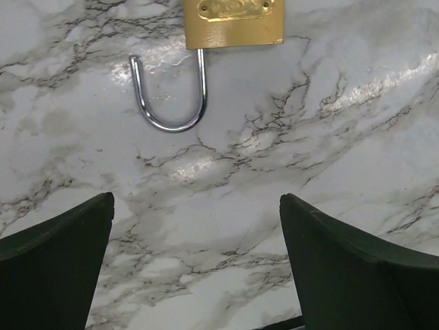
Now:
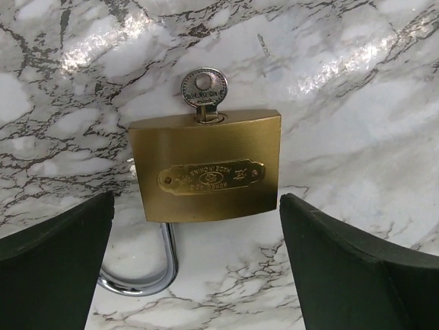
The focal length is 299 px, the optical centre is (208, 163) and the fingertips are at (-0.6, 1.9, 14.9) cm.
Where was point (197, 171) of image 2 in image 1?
out of view
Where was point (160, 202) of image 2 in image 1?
[197, 29]
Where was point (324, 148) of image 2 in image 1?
[321, 2]
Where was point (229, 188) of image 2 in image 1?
[248, 17]
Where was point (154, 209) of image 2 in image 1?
[193, 36]
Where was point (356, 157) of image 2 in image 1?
[347, 12]
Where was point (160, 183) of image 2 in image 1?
[198, 11]
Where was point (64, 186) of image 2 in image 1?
[129, 27]
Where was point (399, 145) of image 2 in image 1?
[381, 1]
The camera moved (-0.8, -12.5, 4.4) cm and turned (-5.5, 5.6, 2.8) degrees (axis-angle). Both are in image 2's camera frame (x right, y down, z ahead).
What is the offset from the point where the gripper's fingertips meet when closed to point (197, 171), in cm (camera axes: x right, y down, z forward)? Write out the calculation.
In image 1: out of view, so can't triangulate
Depth by eye: about 13.3 cm
Right of the camera = (x - centre x) * depth / focal length = (197 - 208) * 13.3 / 299 = -0.5 cm
Down from the camera = (y - centre y) * depth / focal length = (171 - 163) * 13.3 / 299 = 0.4 cm
From the fingertips = (right, down, depth) - fingertips = (-0.5, 0.4, 13.3) - (-0.6, 1.9, 14.9) = (0.1, -1.5, -1.6) cm
Between the fingers? no
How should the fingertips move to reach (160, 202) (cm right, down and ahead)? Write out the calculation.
In image 1: (197, 29)
Lens distortion: small
Corrected for the turn = (197, 29) rotated by (5.5, -5.6, -2.8) degrees = (159, -7)
Disparity in y = -7 - 202 = -209 px
Pixels from centre = -7 - 163 = -170 px
Depth = (focal length * move down - pixels from centre * move ahead) / disparity = (299 * (-12.5) - (-170) * 4.4) / (-209) = (-3737.5 - (-748)) / (-209) = -2989.5 / (-209) = 14.3 cm
Right of the camera = (x - centre x) * depth / focal length = (160 - 208) * 14.3 / 299 = -2.3 cm
Down from the camera = (y - centre y) * depth / focal length = (202 - 163) * 14.3 / 299 = 1.9 cm
From the fingertips = (right, down, depth) - fingertips = (-2.3, 1.9, 14.3) - (-0.6, 1.9, 14.9) = (-1.7, 0.0, -0.6) cm
Between the fingers? yes
